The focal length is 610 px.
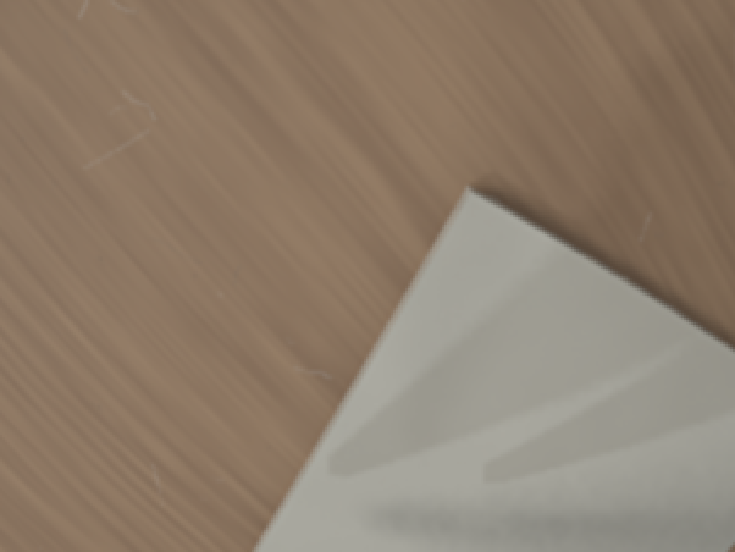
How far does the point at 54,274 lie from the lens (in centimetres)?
12.6

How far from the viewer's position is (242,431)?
13.5cm

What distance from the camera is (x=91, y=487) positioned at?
145mm

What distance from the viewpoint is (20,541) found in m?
0.157

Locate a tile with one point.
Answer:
(535, 455)

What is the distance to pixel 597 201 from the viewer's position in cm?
11.2

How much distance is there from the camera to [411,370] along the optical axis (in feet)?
0.391
